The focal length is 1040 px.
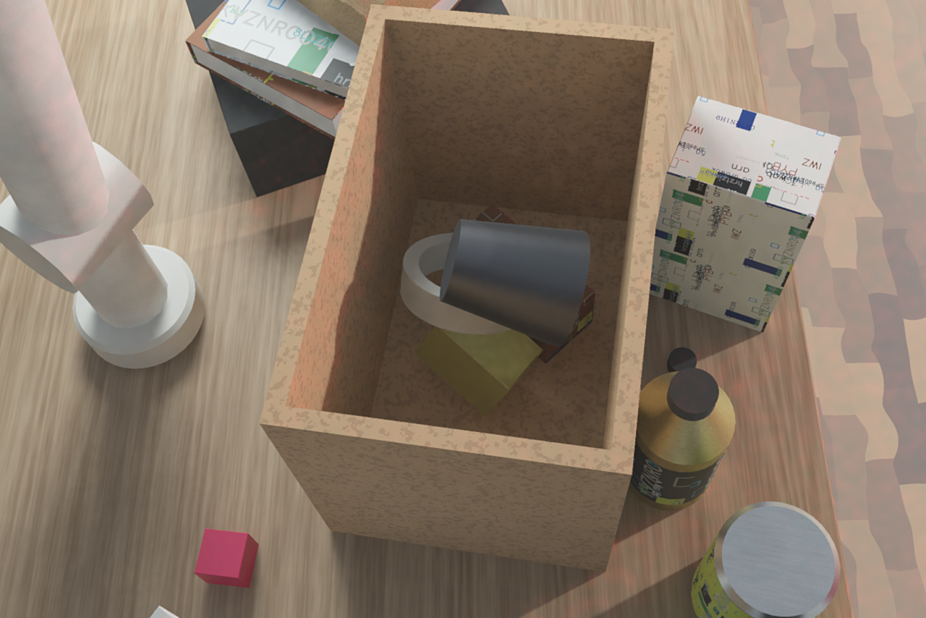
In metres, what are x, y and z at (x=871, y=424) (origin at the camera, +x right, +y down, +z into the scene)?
(0.557, 0.157, 1.415)

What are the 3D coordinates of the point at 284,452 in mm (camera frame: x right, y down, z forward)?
(-103, 83, 600)

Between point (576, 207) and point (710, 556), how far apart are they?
32.0 centimetres

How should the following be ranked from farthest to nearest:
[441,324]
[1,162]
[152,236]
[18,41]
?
[152,236]
[441,324]
[1,162]
[18,41]

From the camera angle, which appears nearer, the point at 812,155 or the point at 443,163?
the point at 812,155

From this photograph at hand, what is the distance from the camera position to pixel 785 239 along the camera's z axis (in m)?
0.69

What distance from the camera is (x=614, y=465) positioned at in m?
0.54

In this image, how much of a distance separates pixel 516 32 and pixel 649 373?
11.04 inches

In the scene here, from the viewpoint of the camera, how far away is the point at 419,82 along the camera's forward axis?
0.74 metres

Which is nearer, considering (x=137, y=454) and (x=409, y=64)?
(x=409, y=64)

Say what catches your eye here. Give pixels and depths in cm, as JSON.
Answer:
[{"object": "can", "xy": [767, 566], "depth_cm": 61.7}, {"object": "cap", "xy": [681, 360], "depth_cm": 78.6}]

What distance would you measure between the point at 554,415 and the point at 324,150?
0.30 meters

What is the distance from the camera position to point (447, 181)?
84.7 centimetres

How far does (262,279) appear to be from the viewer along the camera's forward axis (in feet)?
2.80

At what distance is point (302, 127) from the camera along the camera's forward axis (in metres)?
0.83

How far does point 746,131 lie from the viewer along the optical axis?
68.9cm

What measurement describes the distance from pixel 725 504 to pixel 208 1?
0.58 metres

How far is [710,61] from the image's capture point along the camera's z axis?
0.93 m
